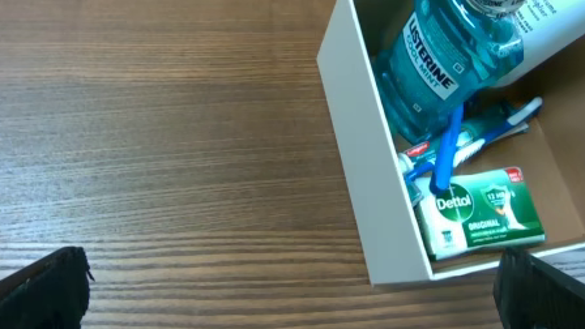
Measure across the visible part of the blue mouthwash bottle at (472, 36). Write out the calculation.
Physical span ~ 7.1 cm
Endpoints: (413, 2), (518, 62)
Span in pixels = sqrt((518 - 413)**2 + (62 - 2)**2) = 121 px
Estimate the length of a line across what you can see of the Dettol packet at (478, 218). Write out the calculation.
Physical span ~ 4.9 cm
Endpoints: (472, 176), (483, 247)
Span in pixels = sqrt((483 - 472)**2 + (247 - 176)**2) = 72 px
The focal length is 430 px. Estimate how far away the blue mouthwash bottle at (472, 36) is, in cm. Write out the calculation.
Depth = focal length * physical span / span in pixels = 430 * 7.1 / 121 = 25.2 cm
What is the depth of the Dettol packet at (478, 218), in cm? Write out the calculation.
Depth = focal length * physical span / span in pixels = 430 * 4.9 / 72 = 29.3 cm
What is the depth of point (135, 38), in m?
0.350
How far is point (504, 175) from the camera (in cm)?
31.0
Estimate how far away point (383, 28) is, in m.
0.329
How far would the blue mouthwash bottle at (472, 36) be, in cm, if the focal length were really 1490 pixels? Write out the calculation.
Depth = focal length * physical span / span in pixels = 1490 * 7.1 / 121 = 87.4 cm
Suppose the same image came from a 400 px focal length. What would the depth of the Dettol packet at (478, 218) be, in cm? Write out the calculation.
Depth = focal length * physical span / span in pixels = 400 * 4.9 / 72 = 27.2 cm
